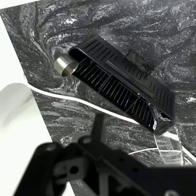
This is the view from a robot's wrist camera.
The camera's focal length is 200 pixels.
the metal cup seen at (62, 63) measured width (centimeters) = 4
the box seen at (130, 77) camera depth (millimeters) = 422
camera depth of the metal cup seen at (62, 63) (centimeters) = 39
